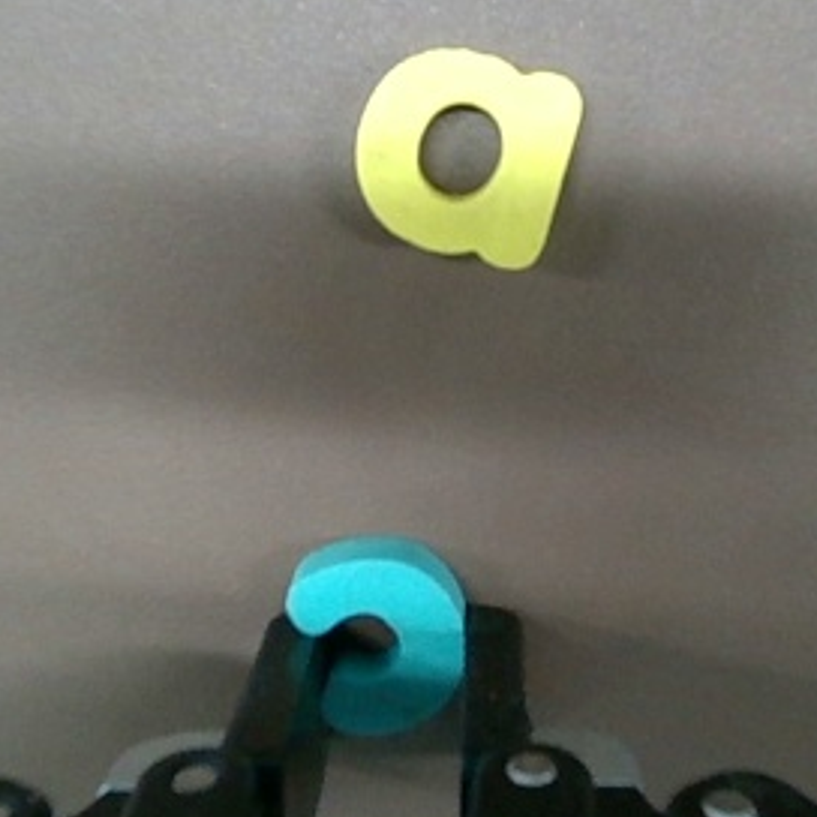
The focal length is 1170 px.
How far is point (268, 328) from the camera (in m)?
0.149
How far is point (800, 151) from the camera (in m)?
0.145
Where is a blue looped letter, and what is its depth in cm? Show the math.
Position in the image: (388, 578)
Edge pixels: (352, 539), (418, 723)
Apparent size = √((418 - 352)² + (723 - 539)²) = 195 px
Real size ≈ 2.5 cm
Depth = focal length × real size / apparent size = 1170 × 2.5 / 195 = 15.0 cm
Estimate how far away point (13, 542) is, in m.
0.154
